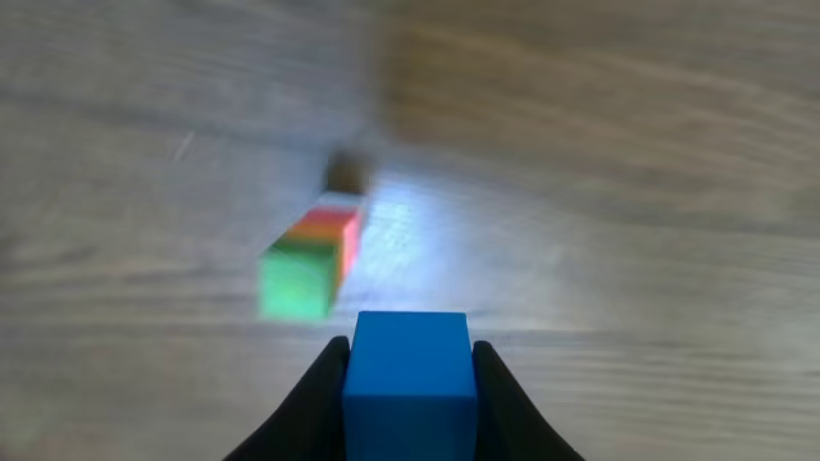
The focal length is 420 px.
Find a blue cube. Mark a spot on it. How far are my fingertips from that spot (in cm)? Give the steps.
Where the fingertips would meet: pixel (409, 363), depth ≈ 9.9 cm
Blue cube: pixel (408, 395), depth ≈ 7.5 cm
Forward = object depth − fingertip depth = 7.5 − 9.9 = -2.4 cm
Right of the fingertips ≈ 0.0 cm
Down from the fingertips ≈ -0.2 cm
Total distance = √(forward² + right² + down²) = √((-2.4)² + 0.0² + (-0.2)²) = 2.4 cm
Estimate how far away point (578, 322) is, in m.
0.276
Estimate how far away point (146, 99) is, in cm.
24.0
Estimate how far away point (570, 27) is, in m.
0.228
